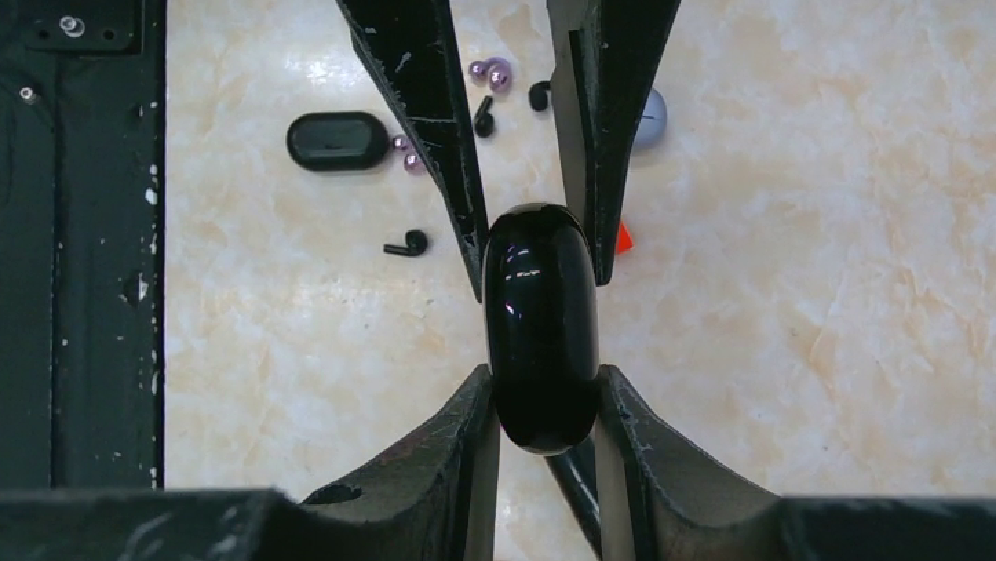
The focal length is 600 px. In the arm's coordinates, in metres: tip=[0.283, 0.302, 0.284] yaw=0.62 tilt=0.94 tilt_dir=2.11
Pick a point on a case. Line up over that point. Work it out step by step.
Case: at (540, 327)
Spot straight below the gripper: (550, 378)
Gap right in the image ≈ -0.005 m
Gap up in the image ≈ 0.012 m
Image right, in the arm's axes = (cos(yaw), sin(yaw)) = (cos(0.62), sin(0.62)) = (0.814, 0.581)
Image up, in the arm's axes = (-sin(yaw), cos(yaw)) = (-0.581, 0.814)
Move = gap right × image right + gap up × image up = -0.005 × (0.814, 0.581) + 0.012 × (-0.581, 0.814) = (-0.011, 0.007) m
Goal = tip + move = (0.283, 0.302) + (-0.011, 0.007) = (0.272, 0.309) m
Distance to move = √((-0.011)² + 0.007²) = 0.013 m
Lined up to begin with (within 0.02 m)? 0.013 < 0.02, so yes
